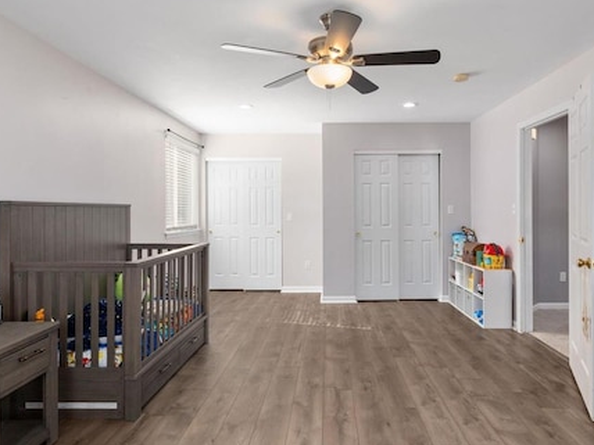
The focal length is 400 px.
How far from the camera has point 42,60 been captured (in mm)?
2808

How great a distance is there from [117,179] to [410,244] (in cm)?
359

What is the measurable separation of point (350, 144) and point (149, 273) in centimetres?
332

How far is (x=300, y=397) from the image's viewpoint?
2.60 m

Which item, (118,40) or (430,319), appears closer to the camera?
(118,40)

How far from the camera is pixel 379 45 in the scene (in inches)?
107

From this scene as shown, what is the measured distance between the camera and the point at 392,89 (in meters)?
3.69

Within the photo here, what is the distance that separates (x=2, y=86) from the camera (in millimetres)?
2495

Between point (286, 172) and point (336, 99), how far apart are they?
208 cm

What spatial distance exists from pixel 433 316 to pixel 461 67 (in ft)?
8.95

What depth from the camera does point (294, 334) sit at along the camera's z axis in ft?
13.0

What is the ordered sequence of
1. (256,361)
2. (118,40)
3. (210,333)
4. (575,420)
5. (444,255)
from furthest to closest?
(444,255) > (210,333) > (256,361) > (118,40) > (575,420)

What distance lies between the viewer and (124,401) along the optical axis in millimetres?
2424

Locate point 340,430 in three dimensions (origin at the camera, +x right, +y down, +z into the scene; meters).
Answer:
(0.25, 1.14, 2.18)

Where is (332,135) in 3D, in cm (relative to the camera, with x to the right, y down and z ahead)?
(49, -117, 522)

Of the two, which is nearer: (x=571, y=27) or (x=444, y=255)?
(x=571, y=27)

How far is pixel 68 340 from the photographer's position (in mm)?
2625

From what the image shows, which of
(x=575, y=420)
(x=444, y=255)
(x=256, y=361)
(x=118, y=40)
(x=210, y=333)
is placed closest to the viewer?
(x=575, y=420)

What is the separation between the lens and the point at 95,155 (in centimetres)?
345

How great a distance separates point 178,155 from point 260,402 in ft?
12.2

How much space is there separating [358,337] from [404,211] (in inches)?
82.9

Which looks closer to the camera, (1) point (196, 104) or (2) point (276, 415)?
(2) point (276, 415)

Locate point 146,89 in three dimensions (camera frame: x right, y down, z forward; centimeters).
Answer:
(-142, -127, 386)
